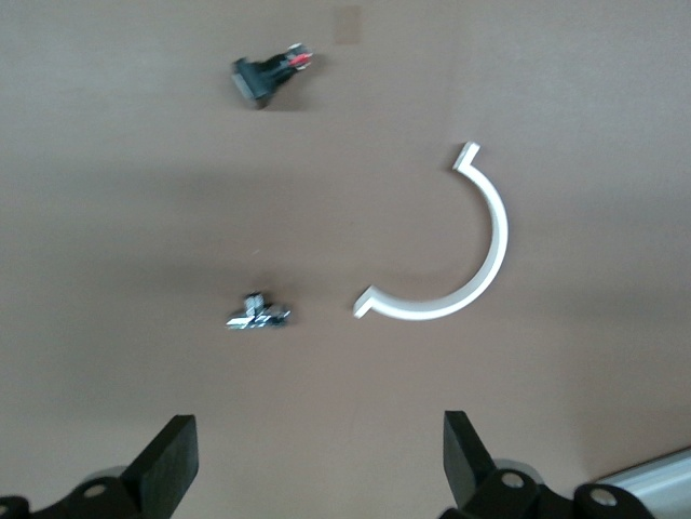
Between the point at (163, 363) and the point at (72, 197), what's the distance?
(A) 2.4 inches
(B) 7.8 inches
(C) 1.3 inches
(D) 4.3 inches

B

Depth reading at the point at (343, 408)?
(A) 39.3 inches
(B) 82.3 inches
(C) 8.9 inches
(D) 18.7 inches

D

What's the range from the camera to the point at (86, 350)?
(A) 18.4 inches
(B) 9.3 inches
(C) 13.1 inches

A

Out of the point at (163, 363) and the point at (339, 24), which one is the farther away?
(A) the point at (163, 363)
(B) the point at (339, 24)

A

